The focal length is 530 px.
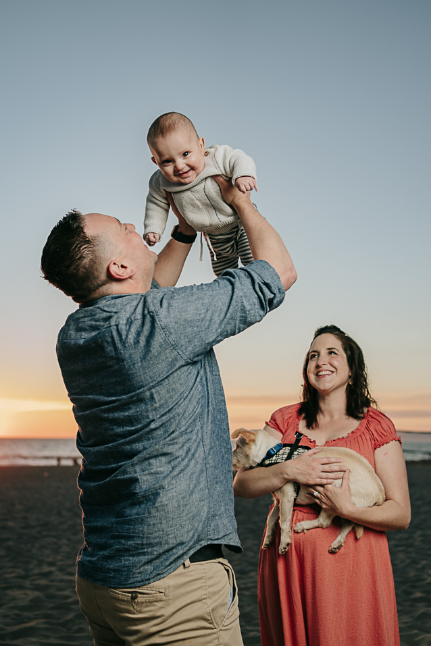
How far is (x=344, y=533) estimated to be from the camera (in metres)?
2.23

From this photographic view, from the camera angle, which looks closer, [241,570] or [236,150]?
[236,150]

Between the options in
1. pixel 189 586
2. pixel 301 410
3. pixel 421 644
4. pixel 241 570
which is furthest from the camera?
pixel 241 570

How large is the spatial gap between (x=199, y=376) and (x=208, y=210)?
939mm

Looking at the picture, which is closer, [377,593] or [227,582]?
[227,582]

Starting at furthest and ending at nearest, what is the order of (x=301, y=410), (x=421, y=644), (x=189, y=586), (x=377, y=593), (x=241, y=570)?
(x=241, y=570) > (x=421, y=644) > (x=301, y=410) > (x=377, y=593) > (x=189, y=586)

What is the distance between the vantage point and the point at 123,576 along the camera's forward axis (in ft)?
5.33

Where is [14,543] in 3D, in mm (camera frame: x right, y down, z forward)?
(-3940, 4329, 10411)

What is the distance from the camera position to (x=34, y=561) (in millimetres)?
9293

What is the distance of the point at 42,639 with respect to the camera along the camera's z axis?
629 cm

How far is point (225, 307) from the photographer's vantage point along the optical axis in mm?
1638

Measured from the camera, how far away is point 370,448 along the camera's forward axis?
2.36m

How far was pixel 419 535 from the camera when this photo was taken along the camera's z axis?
36.5 ft

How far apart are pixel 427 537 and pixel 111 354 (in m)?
11.3

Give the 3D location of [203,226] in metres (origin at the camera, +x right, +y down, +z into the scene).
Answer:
(-0.05, -0.44, 2.44)

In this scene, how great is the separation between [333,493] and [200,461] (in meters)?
0.72

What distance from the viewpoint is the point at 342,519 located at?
228 centimetres

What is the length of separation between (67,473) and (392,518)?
81.2ft

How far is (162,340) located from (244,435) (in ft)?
3.32

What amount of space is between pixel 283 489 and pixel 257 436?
28cm

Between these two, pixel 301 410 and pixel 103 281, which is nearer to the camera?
pixel 103 281

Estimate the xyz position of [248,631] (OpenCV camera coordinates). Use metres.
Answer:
(0.42, 3.86, 6.63)

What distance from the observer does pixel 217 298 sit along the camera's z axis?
1.63 metres
